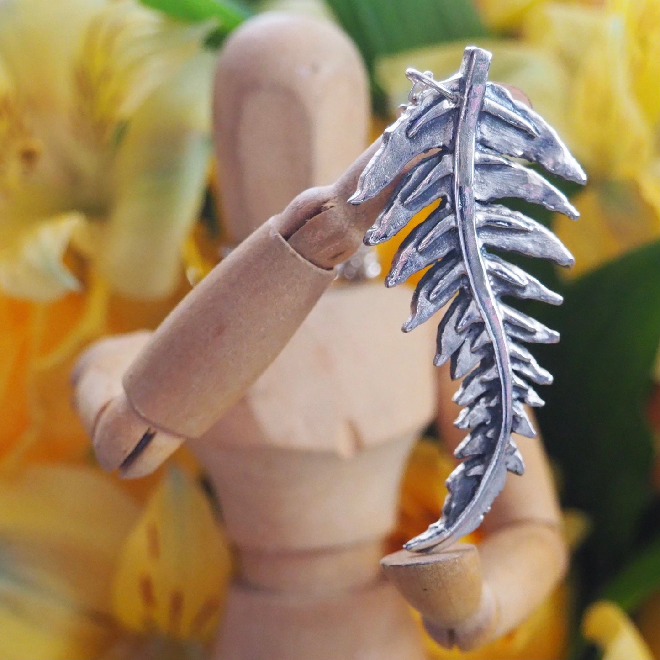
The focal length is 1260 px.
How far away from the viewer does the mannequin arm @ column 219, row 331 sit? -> Approximately 13.3 cm.
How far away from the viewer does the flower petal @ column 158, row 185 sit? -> Approximately 19.4 cm.
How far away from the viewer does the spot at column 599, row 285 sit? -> Approximately 20.0 cm.
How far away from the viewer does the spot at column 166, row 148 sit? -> Approximately 19.4 cm.
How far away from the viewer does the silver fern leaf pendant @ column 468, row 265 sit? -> Approximately 13.0 cm.
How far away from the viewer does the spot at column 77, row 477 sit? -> Approximately 19.8 cm.
